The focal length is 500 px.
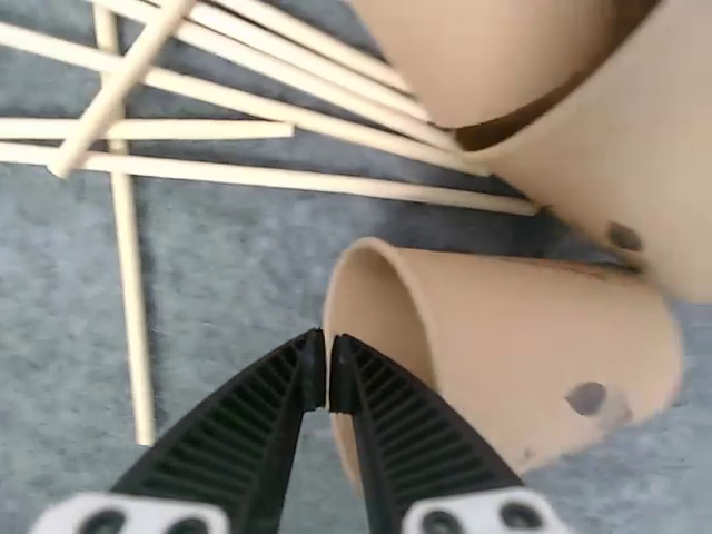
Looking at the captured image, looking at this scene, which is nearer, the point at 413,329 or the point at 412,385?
the point at 412,385

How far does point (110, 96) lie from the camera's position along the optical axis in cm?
14.4

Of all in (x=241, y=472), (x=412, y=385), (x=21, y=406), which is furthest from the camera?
(x=21, y=406)

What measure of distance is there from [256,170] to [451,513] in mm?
119

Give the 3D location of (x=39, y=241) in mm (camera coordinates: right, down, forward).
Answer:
(-107, -8, 165)

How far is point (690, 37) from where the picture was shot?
0.092 metres

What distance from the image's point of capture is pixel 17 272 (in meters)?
0.166

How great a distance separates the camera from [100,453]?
0.186 metres

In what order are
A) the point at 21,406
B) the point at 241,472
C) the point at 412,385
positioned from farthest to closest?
the point at 21,406, the point at 412,385, the point at 241,472

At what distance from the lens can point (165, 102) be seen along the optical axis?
157 millimetres

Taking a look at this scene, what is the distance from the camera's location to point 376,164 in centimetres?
16.9

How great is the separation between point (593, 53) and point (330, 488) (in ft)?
0.569

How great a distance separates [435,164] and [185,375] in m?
0.116

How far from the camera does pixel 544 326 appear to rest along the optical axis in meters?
0.129

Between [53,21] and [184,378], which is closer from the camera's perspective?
[53,21]

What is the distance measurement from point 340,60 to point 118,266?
100mm

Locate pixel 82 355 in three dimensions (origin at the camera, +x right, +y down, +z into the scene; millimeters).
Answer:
(-99, 31, 176)

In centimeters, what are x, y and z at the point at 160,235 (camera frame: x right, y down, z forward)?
(-6.9, -1.1, 16.8)

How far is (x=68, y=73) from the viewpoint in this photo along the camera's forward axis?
0.153 meters

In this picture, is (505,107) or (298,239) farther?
(298,239)

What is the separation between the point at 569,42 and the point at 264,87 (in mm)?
91

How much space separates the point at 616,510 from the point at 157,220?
0.220 meters

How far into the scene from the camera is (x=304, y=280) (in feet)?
0.580
